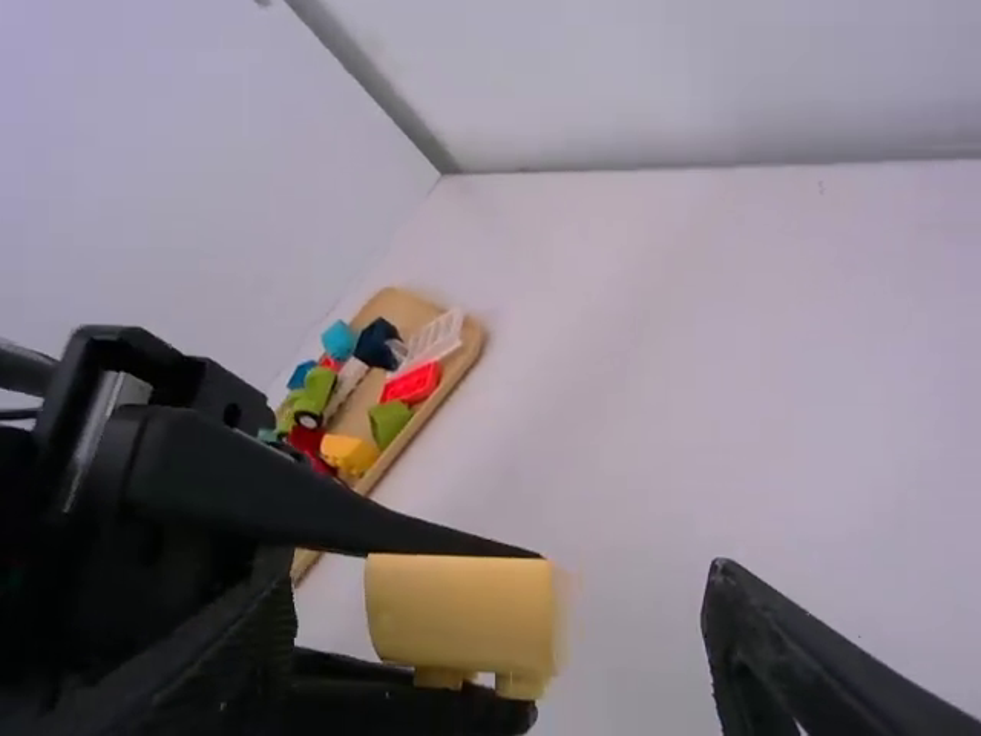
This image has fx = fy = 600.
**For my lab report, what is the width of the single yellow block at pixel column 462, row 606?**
3.3 cm

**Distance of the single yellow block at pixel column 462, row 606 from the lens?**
10.3 cm

